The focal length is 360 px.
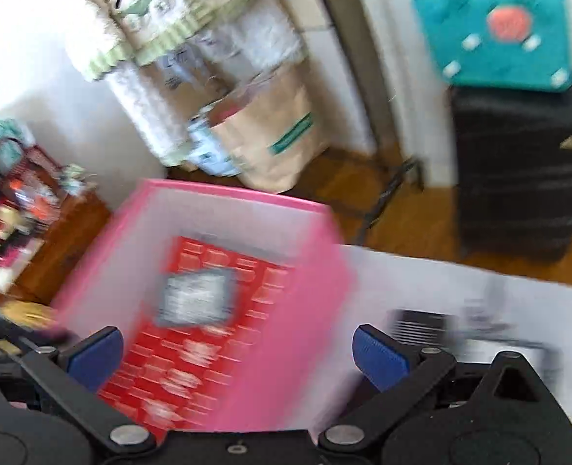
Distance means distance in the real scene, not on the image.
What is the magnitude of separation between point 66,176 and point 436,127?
47.66 inches

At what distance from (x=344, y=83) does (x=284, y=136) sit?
0.317 meters

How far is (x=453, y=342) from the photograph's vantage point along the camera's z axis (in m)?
0.258

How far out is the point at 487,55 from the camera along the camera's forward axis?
578 mm

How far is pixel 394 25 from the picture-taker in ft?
2.617

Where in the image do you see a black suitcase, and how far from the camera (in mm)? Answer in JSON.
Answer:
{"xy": [524, 177], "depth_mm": 692}

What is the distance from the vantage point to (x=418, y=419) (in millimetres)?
59

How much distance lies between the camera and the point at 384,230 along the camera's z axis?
1.114 meters

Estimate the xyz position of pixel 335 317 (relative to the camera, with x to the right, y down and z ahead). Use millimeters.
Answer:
(42, 70, 295)

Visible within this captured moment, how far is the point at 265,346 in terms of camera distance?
0.205 metres

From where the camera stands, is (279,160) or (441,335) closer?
(441,335)

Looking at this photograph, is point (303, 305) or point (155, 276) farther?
point (155, 276)

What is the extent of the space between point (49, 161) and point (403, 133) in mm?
1215

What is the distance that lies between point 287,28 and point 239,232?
96.2 cm

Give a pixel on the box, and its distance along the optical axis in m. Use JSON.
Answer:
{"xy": [324, 299], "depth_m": 0.268}

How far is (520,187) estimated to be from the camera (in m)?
0.715

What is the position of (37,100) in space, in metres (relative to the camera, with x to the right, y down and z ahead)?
(-0.925, -0.527, 1.085)

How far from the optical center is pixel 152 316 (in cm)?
35.8

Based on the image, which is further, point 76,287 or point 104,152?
point 104,152
